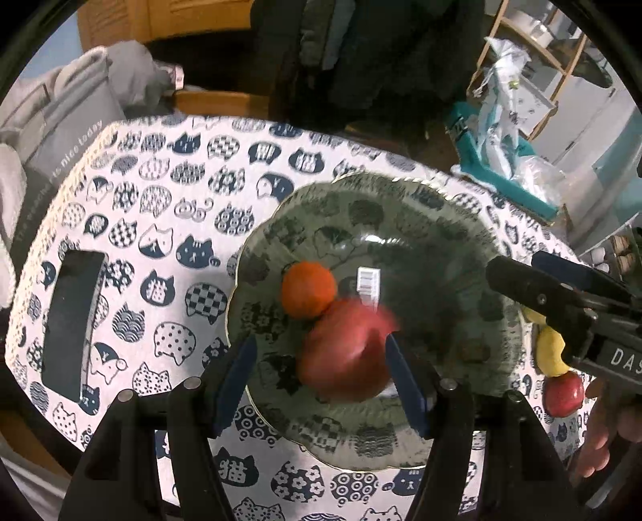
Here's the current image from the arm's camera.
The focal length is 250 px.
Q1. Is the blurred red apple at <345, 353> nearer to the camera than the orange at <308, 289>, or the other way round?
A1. blurred red apple

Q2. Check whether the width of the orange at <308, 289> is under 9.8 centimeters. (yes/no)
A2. Yes.

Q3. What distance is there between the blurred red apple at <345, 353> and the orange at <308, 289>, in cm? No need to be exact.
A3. 5

